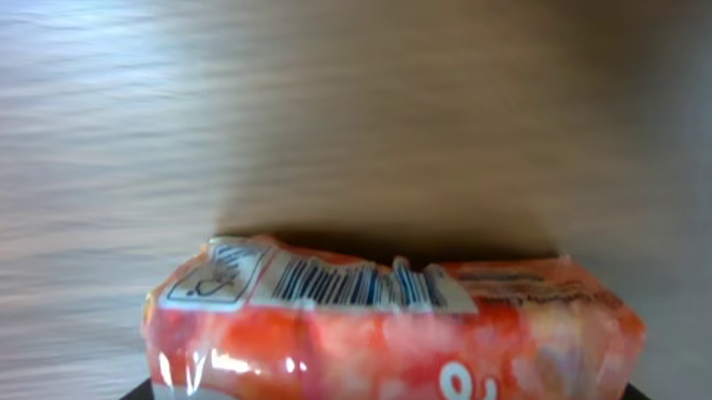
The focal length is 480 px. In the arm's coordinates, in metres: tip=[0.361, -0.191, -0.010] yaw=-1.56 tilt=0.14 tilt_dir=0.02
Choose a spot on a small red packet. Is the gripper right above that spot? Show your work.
Small red packet: pixel (324, 352)
Spot straight below the gripper: (384, 352)
Offset right in the picture: about -0.008 m
Offset up in the picture: about 0.022 m
Picture right, in the arm's axes = (cos(yaw), sin(yaw)) = (cos(-1.56), sin(-1.56)) = (0.011, -1.000)
Picture up, in the arm's axes = (-sin(yaw), cos(yaw)) = (1.000, 0.011)
Move = offset right * picture right + offset up * picture up = -0.008 * (0.011, -1.000) + 0.022 * (1.000, 0.011) = (0.022, 0.008) m
Goal = tip + move = (0.361, -0.191) + (0.022, 0.008) = (0.383, -0.183) m
Length of the move = sqrt(0.022^2 + 0.008^2) = 0.023 m
Lined up (within 0.02 m)? 0.023 >= 0.02, so no
